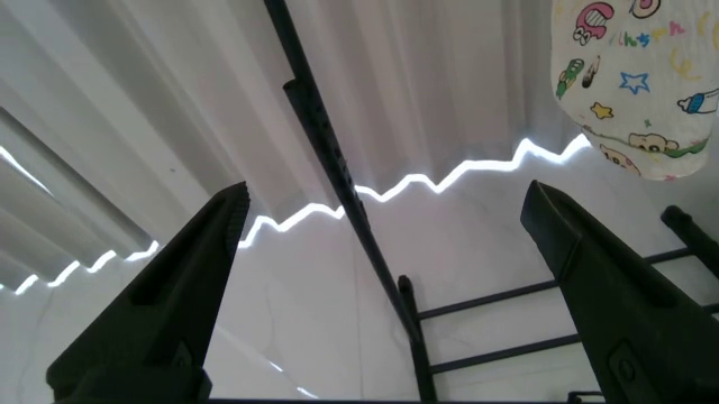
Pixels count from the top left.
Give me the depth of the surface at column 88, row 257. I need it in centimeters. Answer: About 139.0 centimeters from the camera.
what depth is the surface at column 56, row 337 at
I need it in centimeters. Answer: Approximately 126.5 centimeters.
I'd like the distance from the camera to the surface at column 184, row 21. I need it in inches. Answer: Roughly 33.6 inches from the viewpoint.
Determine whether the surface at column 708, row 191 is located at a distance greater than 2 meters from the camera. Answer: No.
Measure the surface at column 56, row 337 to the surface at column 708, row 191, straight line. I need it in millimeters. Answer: Just about 2062 millimeters.
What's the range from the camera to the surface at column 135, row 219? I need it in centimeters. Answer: 124.7 centimeters, roughly.
